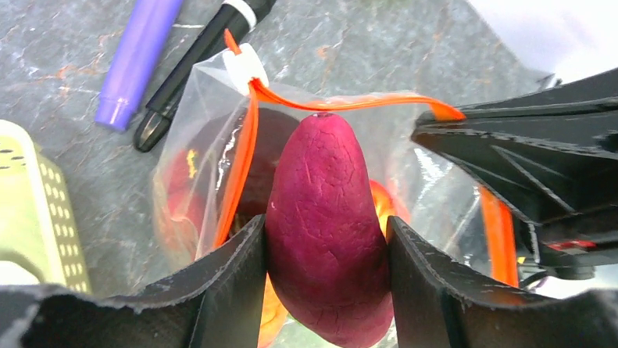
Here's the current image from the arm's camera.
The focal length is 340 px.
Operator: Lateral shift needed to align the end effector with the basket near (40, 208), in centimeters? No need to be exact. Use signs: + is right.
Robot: -18
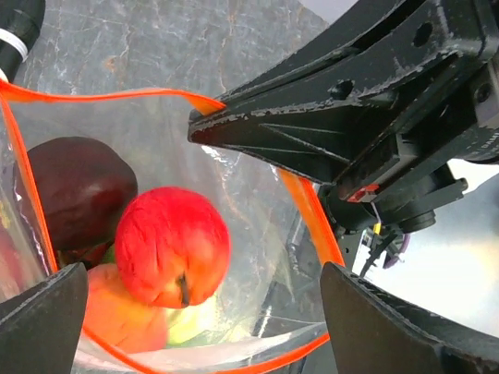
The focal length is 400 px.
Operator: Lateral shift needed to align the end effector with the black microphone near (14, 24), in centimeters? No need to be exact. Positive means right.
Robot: -17
